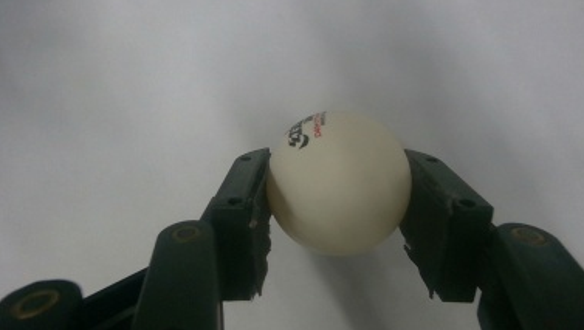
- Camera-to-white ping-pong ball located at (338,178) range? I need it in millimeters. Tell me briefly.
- 63mm.
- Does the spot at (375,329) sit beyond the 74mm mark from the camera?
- Yes.
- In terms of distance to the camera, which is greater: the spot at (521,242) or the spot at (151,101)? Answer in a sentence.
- The spot at (151,101) is further.
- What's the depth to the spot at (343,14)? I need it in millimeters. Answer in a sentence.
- I'd say 142mm.
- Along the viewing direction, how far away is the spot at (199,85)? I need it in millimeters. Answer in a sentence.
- The depth is 144mm.
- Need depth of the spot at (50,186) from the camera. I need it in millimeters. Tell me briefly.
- Looks like 145mm.
